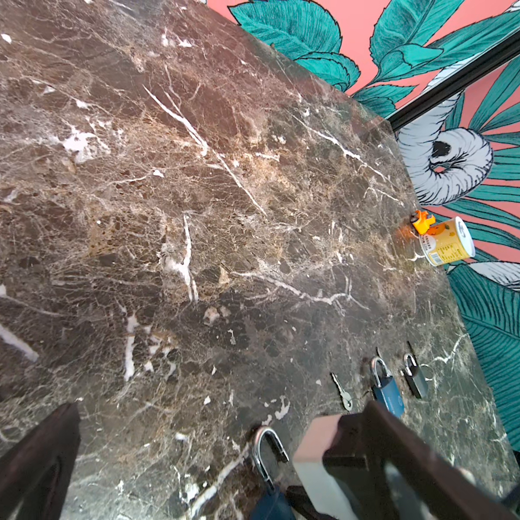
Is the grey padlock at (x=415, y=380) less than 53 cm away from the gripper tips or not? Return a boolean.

true

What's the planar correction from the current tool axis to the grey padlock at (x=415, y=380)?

right by 26.4 cm, then down by 22.5 cm

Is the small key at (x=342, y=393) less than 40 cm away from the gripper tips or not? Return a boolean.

true

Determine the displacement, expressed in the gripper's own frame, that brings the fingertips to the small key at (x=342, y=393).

right by 13.4 cm, then down by 17.2 cm, then forward by 14.7 cm

